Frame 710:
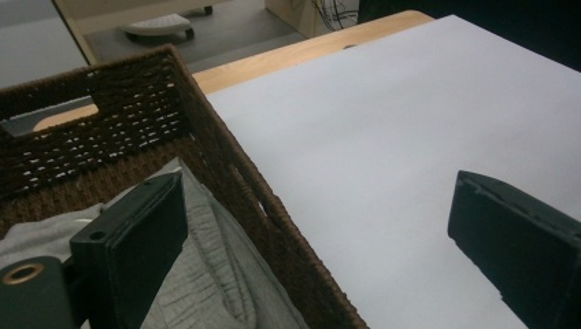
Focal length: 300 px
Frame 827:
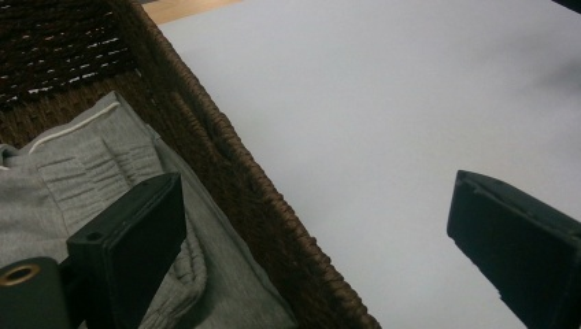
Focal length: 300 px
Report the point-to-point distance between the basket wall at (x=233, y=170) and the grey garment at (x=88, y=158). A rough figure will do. 13 cm.
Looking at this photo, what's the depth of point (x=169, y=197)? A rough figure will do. 8 cm.
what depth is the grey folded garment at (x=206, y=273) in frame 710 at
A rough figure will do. 23 cm.
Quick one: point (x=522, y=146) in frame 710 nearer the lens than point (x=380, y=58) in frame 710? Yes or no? Yes.
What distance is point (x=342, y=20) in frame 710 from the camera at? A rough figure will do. 191 cm.
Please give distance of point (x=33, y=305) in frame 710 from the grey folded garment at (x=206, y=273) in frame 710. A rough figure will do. 20 cm.
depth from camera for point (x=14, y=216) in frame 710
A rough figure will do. 30 cm.
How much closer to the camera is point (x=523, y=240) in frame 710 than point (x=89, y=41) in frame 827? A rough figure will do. 21 cm.
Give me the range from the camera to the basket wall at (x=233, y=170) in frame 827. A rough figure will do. 14 cm.
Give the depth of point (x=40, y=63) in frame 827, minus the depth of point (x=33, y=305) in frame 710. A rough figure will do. 22 cm.
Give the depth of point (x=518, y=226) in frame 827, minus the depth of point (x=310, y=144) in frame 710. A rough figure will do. -32 cm.
